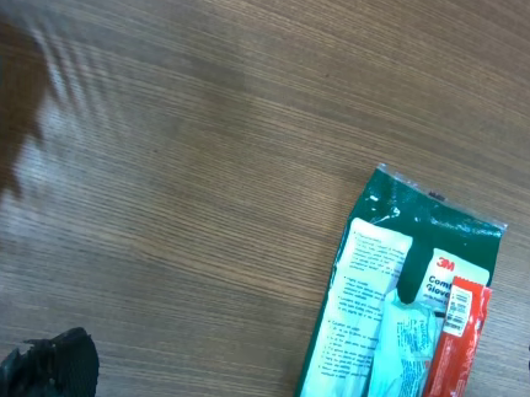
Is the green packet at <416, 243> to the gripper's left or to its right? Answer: right
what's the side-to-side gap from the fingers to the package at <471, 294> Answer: right 12.0 centimetres
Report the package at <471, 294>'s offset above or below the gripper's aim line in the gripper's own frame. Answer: down 13.2 centimetres
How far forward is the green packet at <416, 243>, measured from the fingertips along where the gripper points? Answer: 20.0 centimetres
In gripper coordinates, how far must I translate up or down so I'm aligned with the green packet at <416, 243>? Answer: down 9.1 centimetres
